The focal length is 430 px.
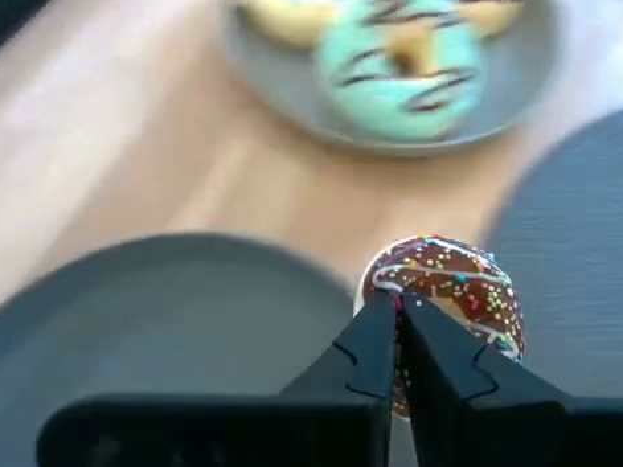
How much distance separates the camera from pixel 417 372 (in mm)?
80

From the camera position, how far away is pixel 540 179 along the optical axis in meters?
0.21

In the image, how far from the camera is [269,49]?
0.25 m

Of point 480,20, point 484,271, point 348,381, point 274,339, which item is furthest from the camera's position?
point 480,20

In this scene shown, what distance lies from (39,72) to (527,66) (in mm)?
270

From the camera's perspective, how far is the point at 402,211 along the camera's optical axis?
0.682 ft

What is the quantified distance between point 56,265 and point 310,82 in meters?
0.15

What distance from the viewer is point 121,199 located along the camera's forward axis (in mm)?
217

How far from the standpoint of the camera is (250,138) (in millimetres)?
228

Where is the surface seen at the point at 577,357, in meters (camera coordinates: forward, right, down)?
(0.175, 0.116, 0.055)

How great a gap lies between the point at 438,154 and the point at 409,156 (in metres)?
0.01

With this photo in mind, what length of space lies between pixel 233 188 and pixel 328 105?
0.06 meters

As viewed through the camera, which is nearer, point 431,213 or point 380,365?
point 380,365

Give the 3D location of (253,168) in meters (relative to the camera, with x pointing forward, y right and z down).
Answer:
(0.221, -0.029, -0.033)

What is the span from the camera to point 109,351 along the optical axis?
0.18m

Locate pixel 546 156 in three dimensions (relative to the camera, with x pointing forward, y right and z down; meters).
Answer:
(0.216, 0.126, -0.041)

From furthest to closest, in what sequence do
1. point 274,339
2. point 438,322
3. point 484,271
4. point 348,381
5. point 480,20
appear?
point 480,20, point 274,339, point 484,271, point 438,322, point 348,381

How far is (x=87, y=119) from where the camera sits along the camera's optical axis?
237 mm

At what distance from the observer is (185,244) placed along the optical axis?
0.626ft

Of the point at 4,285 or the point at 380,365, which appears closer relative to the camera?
the point at 380,365

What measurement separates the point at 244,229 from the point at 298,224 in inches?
1.01

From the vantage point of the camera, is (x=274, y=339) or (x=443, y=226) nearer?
(x=274, y=339)

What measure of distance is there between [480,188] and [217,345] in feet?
0.48
